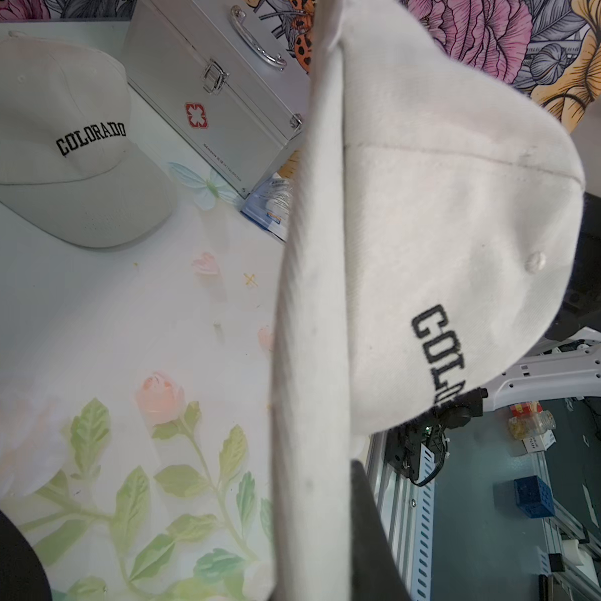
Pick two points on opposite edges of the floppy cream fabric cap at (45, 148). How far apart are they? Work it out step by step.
Actual span ≈ 19.2 cm
Edges: (14, 211), (95, 49)
Apparent span = √((95 - 14)² + (211 - 49)²) = 181 px
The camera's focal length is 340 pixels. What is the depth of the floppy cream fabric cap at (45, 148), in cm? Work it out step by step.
Distance = focal length · actual span / apparent span = 340 · 19.2 / 181 = 36.1 cm
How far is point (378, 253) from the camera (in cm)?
10.0
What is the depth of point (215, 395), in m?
0.39
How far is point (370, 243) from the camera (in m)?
0.10
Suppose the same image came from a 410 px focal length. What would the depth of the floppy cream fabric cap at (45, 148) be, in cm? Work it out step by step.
Distance = focal length · actual span / apparent span = 410 · 19.2 / 181 = 43.5 cm
